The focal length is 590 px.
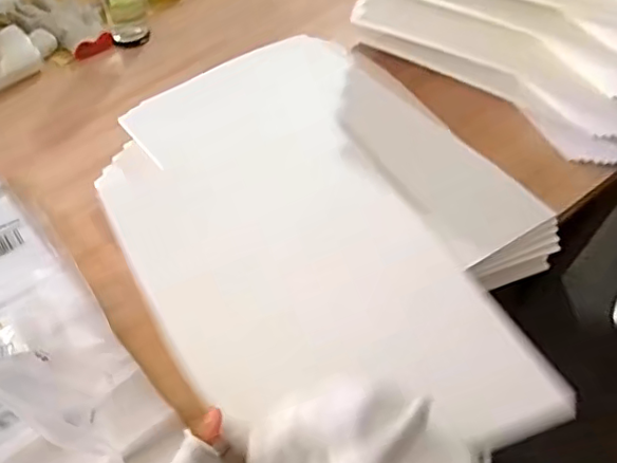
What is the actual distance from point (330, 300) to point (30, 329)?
1.018 feet

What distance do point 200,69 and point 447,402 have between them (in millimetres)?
676

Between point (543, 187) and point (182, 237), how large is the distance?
49.7 cm

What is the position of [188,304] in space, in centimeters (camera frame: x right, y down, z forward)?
(-12.4, 7.5, 59.1)

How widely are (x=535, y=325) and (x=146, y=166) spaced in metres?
1.47

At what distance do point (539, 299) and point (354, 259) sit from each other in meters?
1.37

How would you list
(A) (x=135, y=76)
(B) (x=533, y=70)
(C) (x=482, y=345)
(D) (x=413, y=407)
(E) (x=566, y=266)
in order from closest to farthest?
(D) (x=413, y=407) < (C) (x=482, y=345) < (B) (x=533, y=70) < (A) (x=135, y=76) < (E) (x=566, y=266)

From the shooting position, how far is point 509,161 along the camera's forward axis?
0.90m

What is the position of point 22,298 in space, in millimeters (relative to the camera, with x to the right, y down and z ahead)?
(-324, 73, 617)

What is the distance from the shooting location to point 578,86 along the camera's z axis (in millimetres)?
804

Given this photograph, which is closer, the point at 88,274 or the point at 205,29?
the point at 88,274

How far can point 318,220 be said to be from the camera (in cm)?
65.0

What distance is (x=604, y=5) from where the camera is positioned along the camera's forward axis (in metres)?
0.74

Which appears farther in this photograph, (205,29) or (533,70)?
(205,29)

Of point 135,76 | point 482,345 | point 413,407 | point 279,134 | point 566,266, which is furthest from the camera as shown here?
point 566,266

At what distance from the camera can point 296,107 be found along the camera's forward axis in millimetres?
779

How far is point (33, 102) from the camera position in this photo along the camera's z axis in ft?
2.85

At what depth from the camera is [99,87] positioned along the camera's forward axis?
92.2 cm

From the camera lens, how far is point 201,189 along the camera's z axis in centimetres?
68.8

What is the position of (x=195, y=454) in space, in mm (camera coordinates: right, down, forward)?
(-77, 153, 385)

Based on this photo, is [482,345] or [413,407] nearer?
[413,407]

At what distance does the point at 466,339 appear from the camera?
59.3 centimetres

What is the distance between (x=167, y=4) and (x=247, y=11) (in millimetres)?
139
